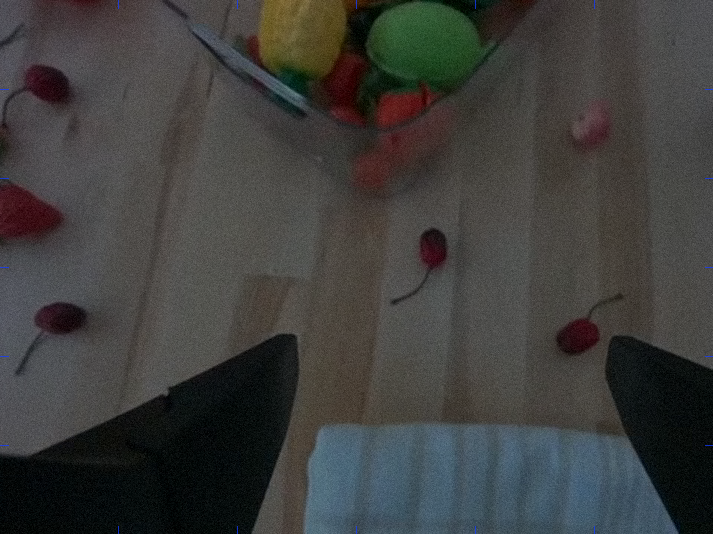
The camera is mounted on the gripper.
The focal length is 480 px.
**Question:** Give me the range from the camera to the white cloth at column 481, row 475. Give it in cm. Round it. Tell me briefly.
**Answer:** Maybe 25 cm.

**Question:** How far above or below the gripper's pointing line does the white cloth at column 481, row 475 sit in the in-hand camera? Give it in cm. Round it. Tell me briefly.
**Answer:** Target offset 13 cm down.

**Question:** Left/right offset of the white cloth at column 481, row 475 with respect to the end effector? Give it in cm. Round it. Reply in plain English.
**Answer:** 3 cm to the right to line up with the white cloth at column 481, row 475.

